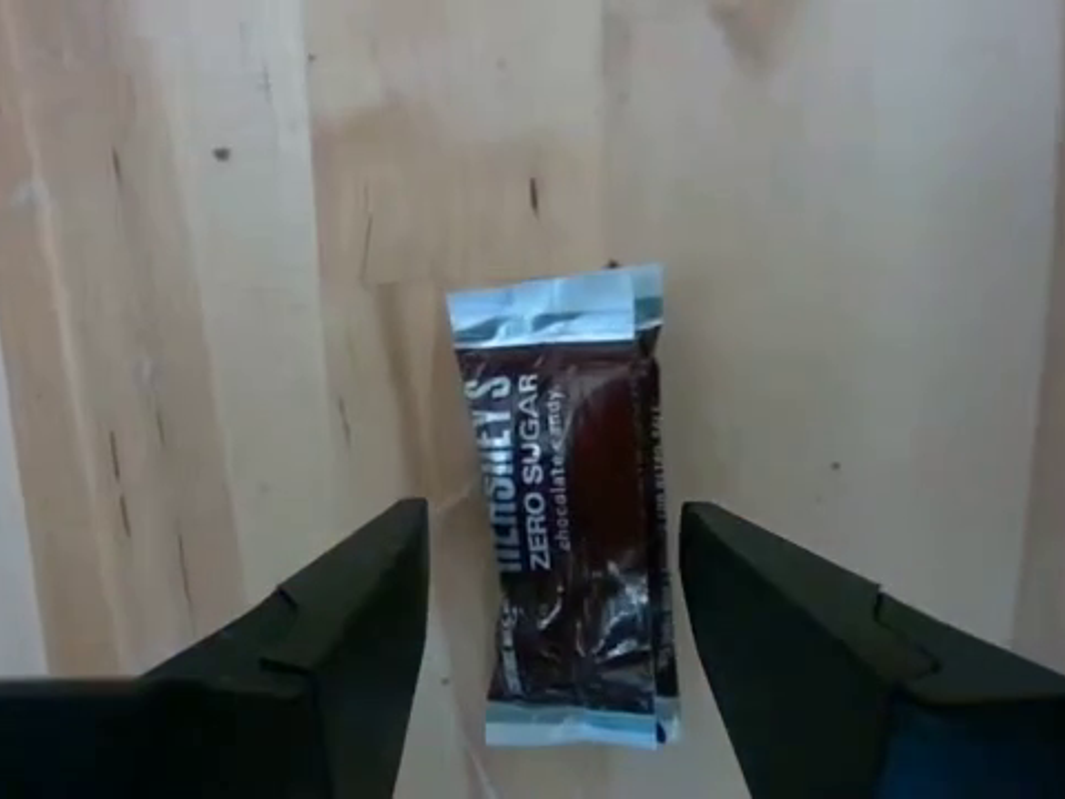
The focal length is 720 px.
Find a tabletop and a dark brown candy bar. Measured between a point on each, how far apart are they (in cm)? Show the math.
Tabletop: at (156, 291), depth ≈ 10.4 cm
Dark brown candy bar: at (569, 522), depth ≈ 10.3 cm
Gap across the image ≈ 6.8 cm
Depth gap = 10.4 - 10.3 = 0.1 cm
Total distance = √(gap across the image² + depth gap²) = √(6.8² + 0.1²) = 6.8 cm
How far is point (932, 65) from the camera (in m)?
0.112
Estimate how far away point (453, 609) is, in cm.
11.7
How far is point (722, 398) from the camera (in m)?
0.117
